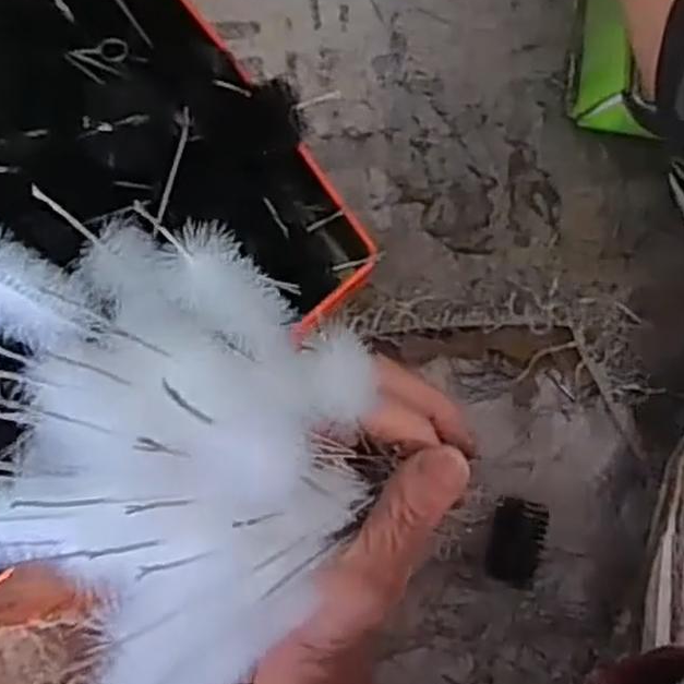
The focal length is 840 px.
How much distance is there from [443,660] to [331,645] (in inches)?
4.30

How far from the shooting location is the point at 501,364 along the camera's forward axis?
15.89 inches

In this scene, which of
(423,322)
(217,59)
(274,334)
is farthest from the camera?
(423,322)

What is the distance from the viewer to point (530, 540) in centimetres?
38.9

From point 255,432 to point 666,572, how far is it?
278 millimetres

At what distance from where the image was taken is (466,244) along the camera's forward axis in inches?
15.47

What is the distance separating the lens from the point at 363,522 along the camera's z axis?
0.279 m

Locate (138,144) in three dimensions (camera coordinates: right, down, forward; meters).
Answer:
(-0.075, -0.073, 0.320)

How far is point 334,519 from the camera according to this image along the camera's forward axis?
0.801 feet

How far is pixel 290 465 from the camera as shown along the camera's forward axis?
0.729 feet

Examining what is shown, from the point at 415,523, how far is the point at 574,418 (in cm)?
16.5

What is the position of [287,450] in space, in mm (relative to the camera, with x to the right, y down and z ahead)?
(-14, 28, 220)

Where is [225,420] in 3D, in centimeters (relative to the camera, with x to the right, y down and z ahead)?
(-2.8, 1.9, 20.6)

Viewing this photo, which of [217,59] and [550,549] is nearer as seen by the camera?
[217,59]

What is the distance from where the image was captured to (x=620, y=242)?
40.1cm

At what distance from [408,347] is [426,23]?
0.499 ft

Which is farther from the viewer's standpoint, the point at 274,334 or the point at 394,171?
the point at 394,171

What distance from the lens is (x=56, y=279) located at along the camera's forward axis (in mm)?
204

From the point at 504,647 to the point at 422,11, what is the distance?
0.306 metres

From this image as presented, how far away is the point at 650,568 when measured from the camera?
0.381m

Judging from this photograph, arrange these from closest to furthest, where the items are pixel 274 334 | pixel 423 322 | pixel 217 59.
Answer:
pixel 274 334 → pixel 217 59 → pixel 423 322

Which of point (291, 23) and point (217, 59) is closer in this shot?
point (217, 59)

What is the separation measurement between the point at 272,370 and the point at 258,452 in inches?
0.82
